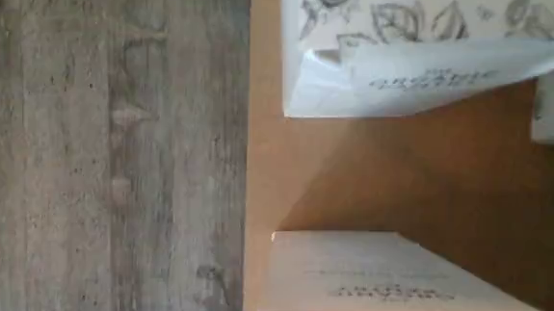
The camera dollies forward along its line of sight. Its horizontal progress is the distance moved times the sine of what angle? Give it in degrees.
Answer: 2
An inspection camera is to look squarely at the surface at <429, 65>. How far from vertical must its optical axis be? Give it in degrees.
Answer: 80
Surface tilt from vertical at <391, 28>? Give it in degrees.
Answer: 82
